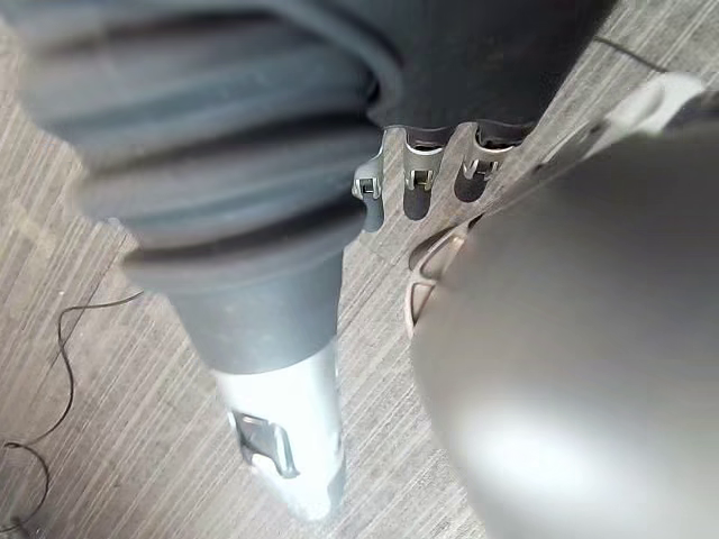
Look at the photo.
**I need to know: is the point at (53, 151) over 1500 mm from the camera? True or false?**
False

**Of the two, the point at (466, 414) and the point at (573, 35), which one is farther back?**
point at (466, 414)

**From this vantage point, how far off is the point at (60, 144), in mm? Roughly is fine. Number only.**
672

